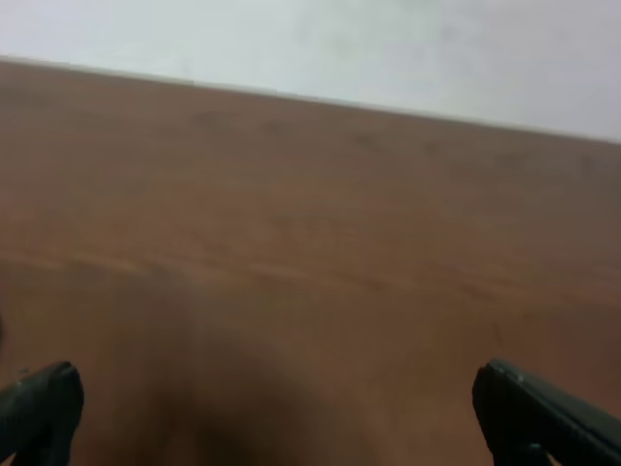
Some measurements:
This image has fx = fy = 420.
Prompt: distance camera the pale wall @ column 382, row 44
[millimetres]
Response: 549 mm

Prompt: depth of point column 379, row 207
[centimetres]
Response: 41.9 cm

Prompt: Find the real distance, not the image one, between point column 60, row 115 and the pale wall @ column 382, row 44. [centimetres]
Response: 39.7 cm

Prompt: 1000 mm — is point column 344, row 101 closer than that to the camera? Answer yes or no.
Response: Yes

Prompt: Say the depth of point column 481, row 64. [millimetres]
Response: 580 mm

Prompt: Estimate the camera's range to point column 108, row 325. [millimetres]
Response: 257 mm

